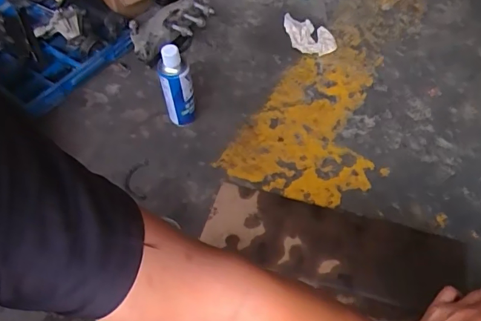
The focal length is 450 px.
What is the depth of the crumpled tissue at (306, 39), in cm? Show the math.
Opposite edges: (283, 23), (336, 49)
Actual span ≈ 15.0 cm
Span in the image = sqrt((336 - 283)^2 + (49 - 23)^2) = 59 px
Depth = focal length * actual span / span in the image = 450 * 15.0 / 59 = 114.4 cm
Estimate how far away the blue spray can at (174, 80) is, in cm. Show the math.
Opposite edges: (166, 44), (186, 125)
Actual span ≈ 18.0 cm
Span in the image = sqrt((186 - 166)^2 + (125 - 44)^2) = 83 px
Depth = focal length * actual span / span in the image = 450 * 18.0 / 83 = 97.6 cm
